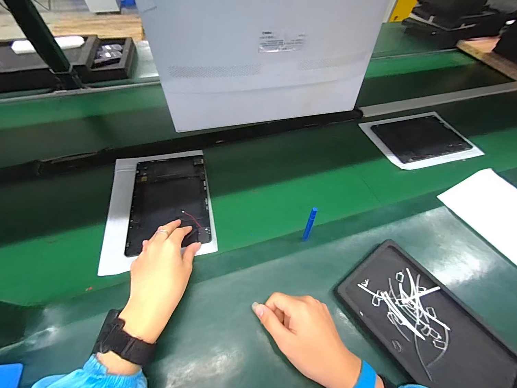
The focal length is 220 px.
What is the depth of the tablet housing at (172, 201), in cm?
47.0
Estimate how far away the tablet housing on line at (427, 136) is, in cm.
63.9
